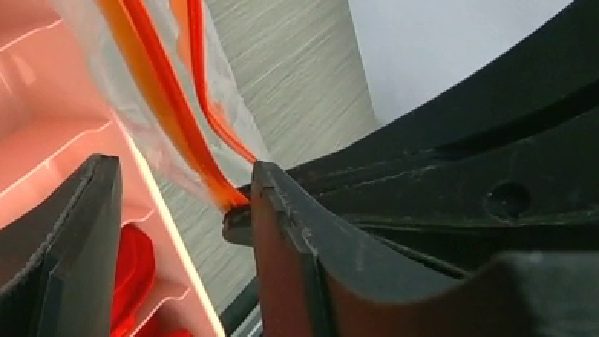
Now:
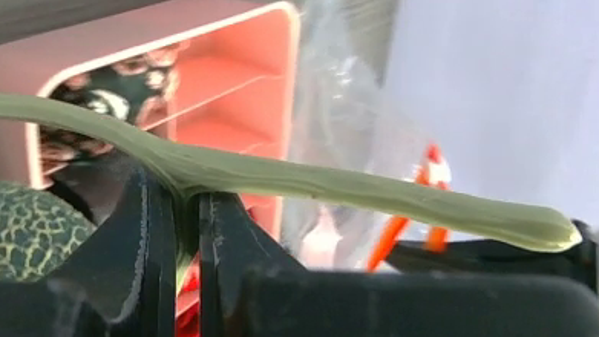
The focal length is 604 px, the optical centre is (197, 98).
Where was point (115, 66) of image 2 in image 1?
out of view
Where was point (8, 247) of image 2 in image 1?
out of view
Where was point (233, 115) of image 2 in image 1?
[52, 108]
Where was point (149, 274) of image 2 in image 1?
on the gripper
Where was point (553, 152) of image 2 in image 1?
out of view
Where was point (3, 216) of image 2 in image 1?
out of view
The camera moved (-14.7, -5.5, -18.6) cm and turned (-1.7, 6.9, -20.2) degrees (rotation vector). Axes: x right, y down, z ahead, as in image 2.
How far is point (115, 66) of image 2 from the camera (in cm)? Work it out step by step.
In image 1: out of view, so can't triangulate
Depth ≈ 33.3 cm
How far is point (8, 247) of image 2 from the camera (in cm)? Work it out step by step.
In image 1: out of view, so can't triangulate
Depth ≈ 15.9 cm
